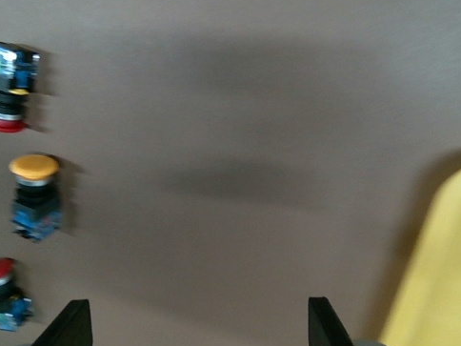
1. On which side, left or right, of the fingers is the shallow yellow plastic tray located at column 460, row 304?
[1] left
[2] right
2
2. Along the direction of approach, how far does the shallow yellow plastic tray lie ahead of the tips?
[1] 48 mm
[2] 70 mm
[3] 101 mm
3
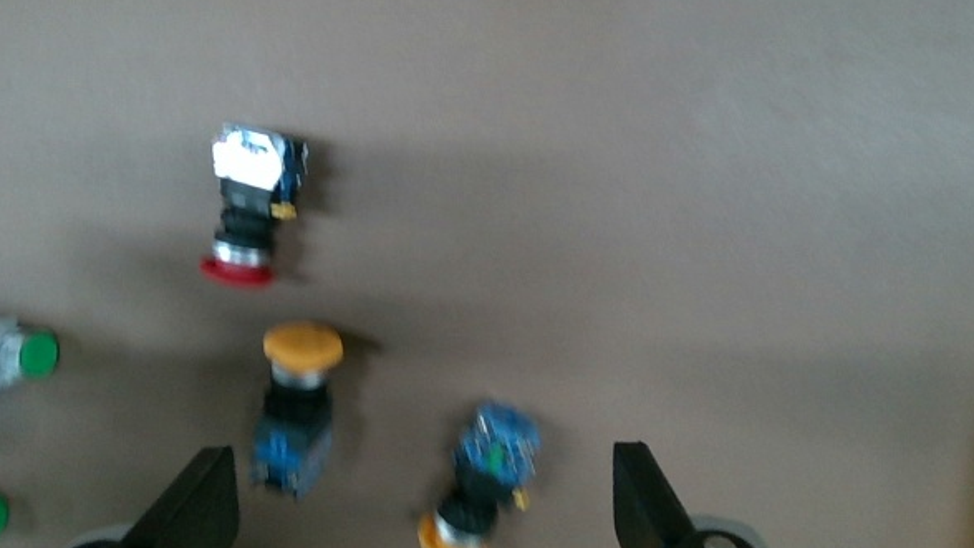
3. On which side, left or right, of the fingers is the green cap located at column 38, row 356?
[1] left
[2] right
1
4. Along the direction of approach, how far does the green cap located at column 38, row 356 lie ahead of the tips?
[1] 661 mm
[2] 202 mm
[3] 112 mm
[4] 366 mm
2
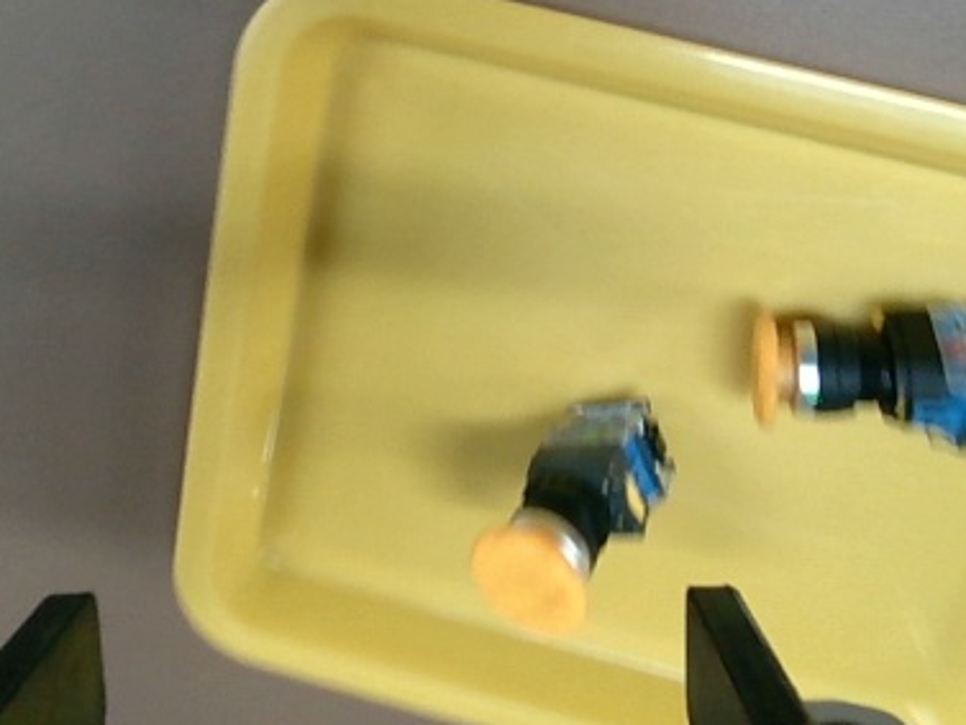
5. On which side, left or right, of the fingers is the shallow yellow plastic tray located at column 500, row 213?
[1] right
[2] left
1
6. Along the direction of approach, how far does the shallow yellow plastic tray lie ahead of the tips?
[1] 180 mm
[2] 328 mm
1
